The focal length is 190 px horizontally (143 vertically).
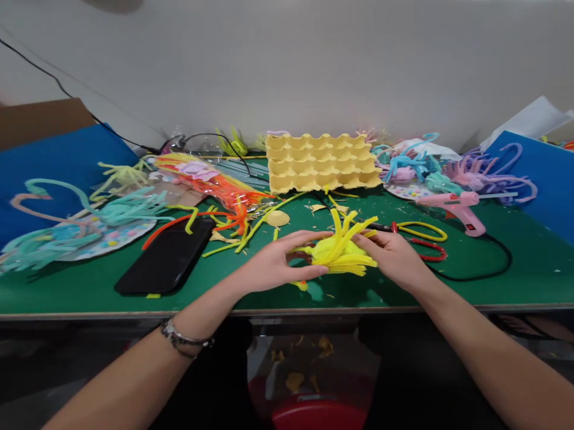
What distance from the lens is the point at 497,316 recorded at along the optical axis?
56.6cm

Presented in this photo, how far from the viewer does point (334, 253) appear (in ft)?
0.61

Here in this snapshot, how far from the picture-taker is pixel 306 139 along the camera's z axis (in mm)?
471

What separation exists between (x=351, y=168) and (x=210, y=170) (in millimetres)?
320

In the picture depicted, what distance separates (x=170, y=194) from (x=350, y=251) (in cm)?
41.3

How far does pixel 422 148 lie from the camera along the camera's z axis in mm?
413

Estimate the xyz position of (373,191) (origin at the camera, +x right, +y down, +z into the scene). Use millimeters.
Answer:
(214, -75, 439)

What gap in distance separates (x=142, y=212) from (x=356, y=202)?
16.69 inches

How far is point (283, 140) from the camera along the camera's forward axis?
47.7 centimetres

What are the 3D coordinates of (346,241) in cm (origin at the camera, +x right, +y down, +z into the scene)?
(5.7, 3.4, 17.6)

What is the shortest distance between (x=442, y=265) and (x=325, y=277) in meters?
0.19

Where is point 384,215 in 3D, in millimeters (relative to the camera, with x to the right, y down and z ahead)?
(202, 2, 367)

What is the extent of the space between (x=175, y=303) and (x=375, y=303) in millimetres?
259

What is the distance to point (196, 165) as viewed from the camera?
46.0cm

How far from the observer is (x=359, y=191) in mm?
441

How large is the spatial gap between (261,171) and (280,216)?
0.25m

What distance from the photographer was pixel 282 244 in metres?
0.22

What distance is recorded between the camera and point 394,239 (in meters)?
0.21
